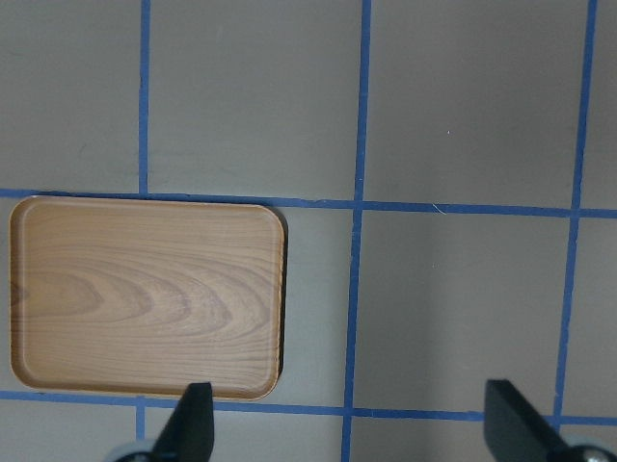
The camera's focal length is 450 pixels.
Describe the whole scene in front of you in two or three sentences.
I'm looking down at a grey surface divided into a grid by blue lines. An empty, light brown tray with a wood-grain look and rounded corners lies on the left side. Dark parts that look like my gripper's fingers poke in at the bottom edge.

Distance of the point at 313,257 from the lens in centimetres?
Estimated at 50.9 cm.

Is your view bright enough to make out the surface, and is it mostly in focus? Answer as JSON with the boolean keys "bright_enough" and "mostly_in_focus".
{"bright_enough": true, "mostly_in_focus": true}

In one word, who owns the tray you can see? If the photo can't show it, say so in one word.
Unknown

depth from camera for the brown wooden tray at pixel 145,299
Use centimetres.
Estimated at 51.4 cm.

